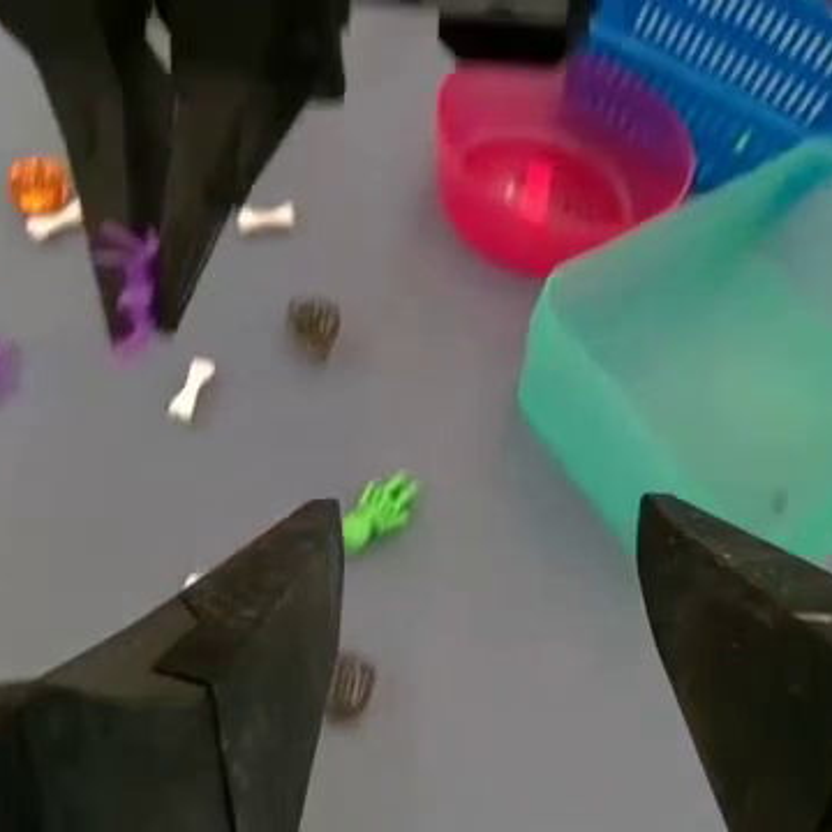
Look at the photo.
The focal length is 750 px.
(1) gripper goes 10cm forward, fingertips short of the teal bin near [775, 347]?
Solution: Yes.
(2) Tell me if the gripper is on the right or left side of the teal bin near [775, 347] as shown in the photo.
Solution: Left.
